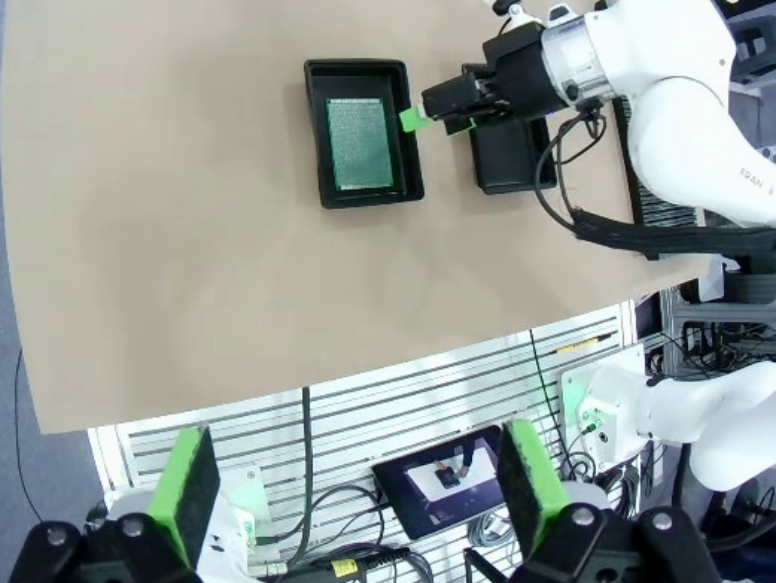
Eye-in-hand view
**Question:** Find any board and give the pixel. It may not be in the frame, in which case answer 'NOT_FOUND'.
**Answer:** <364, 145>

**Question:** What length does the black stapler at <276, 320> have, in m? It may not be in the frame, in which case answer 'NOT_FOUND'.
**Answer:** NOT_FOUND

